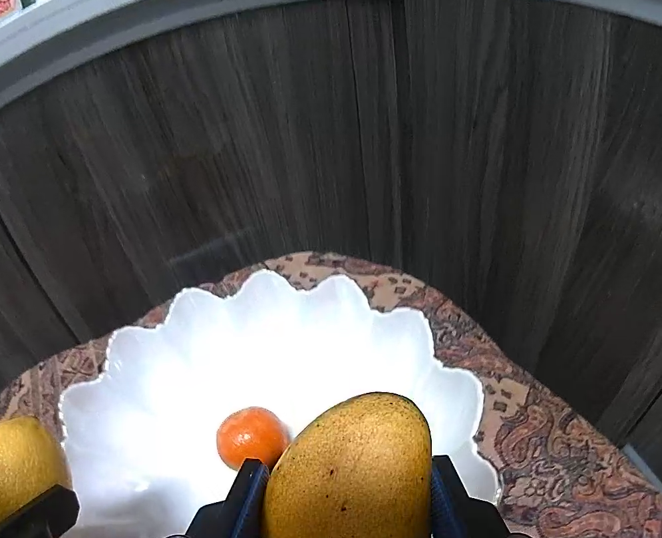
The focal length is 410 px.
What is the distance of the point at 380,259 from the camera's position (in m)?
0.58

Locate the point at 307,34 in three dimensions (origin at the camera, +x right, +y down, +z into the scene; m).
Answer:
(-0.026, -0.244, 0.373)

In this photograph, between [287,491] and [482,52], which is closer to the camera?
[287,491]

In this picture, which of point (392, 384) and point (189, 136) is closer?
point (392, 384)

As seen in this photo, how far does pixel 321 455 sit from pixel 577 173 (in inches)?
10.38

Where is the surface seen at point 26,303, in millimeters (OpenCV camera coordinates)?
(-348, 18, 375)

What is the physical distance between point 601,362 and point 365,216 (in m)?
0.34

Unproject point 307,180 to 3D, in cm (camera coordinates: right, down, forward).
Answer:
(-2.7, -10.3, 46.8)

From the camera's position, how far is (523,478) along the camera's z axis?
0.719 ft

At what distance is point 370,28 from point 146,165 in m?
0.27

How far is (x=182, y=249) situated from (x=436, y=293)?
278 millimetres

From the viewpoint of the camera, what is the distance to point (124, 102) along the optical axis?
333 mm

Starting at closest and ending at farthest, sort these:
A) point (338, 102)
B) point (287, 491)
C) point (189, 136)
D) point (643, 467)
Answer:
point (287, 491) → point (643, 467) → point (189, 136) → point (338, 102)

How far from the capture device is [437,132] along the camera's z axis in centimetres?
39.6

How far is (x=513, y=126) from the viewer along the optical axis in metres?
0.30

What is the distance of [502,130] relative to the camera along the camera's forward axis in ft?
1.01

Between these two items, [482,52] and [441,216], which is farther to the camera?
[441,216]

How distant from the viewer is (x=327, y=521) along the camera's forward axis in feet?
0.27

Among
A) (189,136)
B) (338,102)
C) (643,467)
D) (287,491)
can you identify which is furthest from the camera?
(338,102)

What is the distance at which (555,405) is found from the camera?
10.51 inches

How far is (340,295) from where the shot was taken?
291mm

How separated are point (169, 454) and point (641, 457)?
0.38m

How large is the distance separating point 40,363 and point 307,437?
16.57 inches
